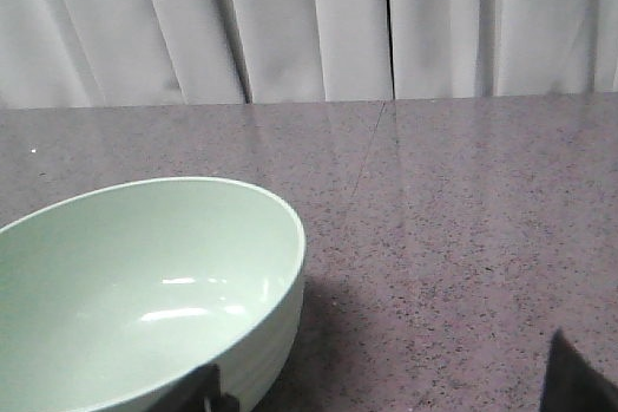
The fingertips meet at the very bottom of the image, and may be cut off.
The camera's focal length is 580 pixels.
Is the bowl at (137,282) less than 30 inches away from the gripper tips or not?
yep
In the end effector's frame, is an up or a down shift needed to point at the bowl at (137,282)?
down
